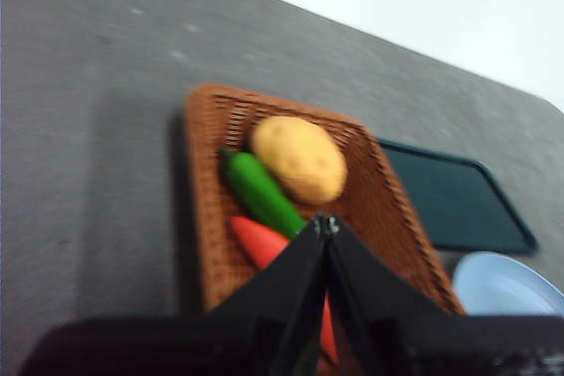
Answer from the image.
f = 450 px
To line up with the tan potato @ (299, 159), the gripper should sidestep left.
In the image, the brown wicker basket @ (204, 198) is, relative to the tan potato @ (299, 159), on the left.
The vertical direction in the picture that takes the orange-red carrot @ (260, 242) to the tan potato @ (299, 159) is up.
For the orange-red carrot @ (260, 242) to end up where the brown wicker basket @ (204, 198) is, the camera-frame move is 3.0 cm to the left, 3.8 cm up and 4.0 cm back.
